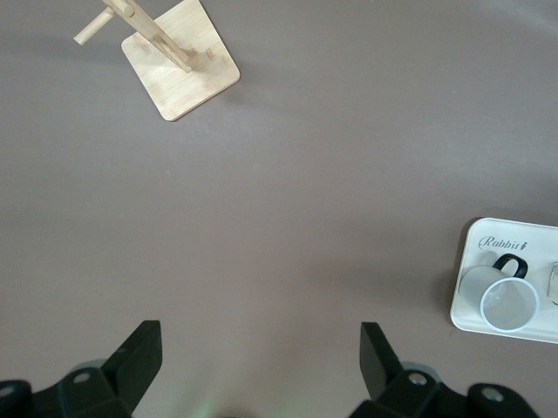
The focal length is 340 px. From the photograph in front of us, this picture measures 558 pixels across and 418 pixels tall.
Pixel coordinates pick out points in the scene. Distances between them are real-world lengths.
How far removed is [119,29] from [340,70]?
1.319 ft

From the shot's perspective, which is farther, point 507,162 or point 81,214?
point 81,214

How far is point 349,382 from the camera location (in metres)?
0.672

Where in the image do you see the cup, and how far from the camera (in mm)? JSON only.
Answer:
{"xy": [507, 303], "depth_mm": 594}

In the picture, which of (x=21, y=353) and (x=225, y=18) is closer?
(x=225, y=18)

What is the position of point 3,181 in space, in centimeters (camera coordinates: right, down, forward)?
(-53.5, -6.0, 64.3)

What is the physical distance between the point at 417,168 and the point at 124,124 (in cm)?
54.5

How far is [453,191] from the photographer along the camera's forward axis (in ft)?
2.023

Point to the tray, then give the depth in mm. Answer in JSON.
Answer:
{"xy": [532, 228], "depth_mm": 617}

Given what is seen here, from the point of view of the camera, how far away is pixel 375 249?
0.636m

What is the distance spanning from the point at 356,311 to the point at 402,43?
49.5 cm

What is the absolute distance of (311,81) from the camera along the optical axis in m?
0.600

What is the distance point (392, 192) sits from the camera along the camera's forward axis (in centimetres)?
62.1

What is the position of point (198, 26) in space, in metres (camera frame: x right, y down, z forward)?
(-0.145, -0.325, 0.585)

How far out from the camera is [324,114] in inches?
23.90

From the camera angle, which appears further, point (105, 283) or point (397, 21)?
point (105, 283)

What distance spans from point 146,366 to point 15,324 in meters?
0.751

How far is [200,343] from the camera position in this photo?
2.207 ft

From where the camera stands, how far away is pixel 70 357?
68.7 centimetres
